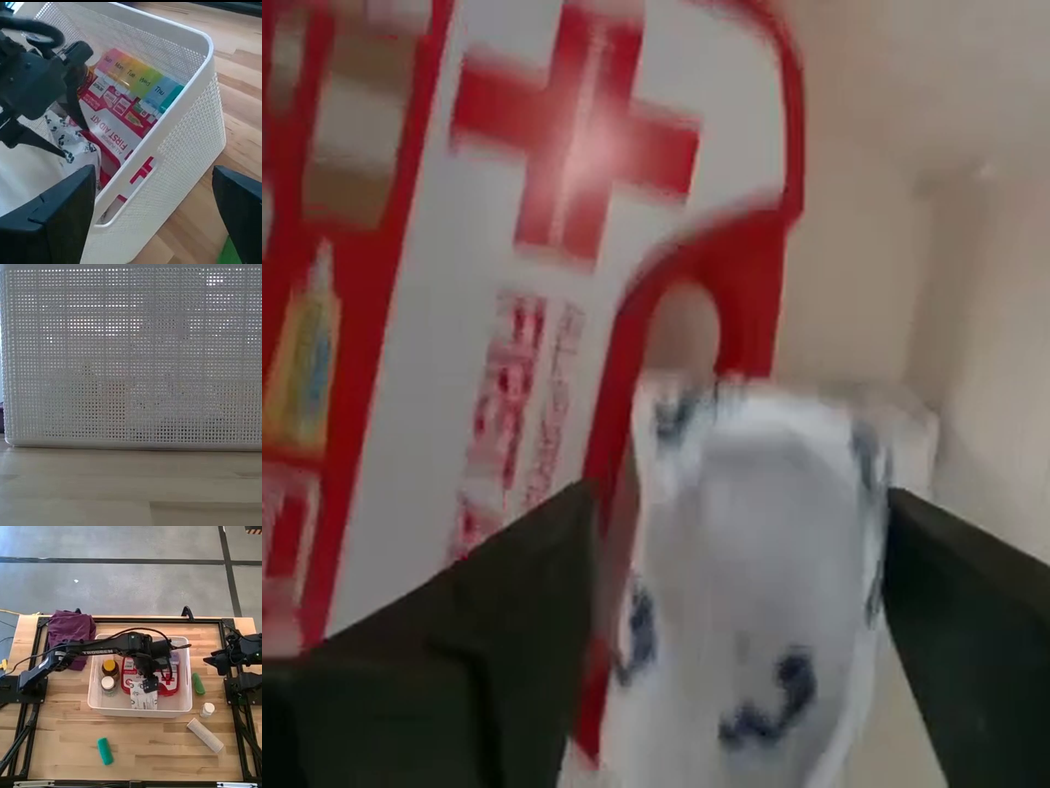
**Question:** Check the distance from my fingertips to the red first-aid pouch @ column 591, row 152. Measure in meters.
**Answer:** roughly 0.09 m

